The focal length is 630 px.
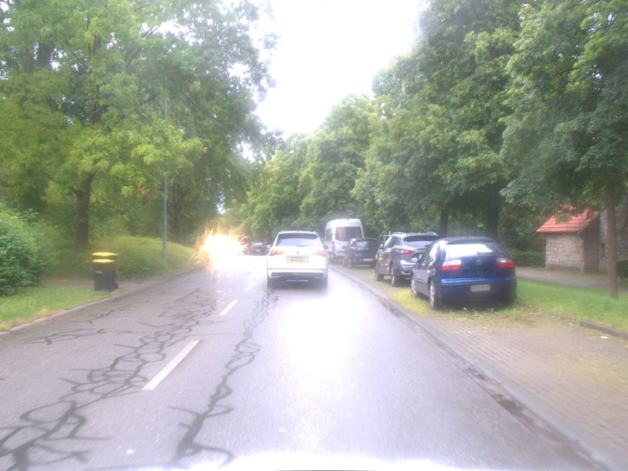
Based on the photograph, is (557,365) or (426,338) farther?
(426,338)

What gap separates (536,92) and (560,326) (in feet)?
32.4

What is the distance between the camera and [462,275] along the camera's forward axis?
12364 mm

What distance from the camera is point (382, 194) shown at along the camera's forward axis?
27.8m

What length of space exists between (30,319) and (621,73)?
15.0 m

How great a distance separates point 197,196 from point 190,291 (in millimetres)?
26217

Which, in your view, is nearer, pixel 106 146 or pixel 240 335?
pixel 240 335

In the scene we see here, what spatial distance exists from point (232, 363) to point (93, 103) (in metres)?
20.3

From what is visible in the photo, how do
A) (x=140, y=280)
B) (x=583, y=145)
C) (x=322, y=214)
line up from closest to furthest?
(x=583, y=145), (x=140, y=280), (x=322, y=214)

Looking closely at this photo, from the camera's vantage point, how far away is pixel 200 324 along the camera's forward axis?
35.4 ft

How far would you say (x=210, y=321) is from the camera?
36.6ft

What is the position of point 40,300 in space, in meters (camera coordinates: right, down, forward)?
(-5.99, 1.36, 13.95)

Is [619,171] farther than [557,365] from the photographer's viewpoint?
Yes

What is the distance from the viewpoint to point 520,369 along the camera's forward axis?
703cm

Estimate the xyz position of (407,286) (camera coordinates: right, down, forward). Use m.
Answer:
(2.81, 1.46, 19.10)

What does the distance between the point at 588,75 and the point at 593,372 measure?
11.2m

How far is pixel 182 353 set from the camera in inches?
324

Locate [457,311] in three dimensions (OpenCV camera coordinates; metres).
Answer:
(2.81, 1.41, 12.40)

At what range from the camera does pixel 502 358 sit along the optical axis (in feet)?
25.2

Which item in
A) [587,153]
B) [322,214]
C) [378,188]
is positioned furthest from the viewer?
[322,214]

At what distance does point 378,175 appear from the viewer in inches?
1158

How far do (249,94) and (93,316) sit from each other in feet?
36.0

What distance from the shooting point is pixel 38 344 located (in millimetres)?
9467
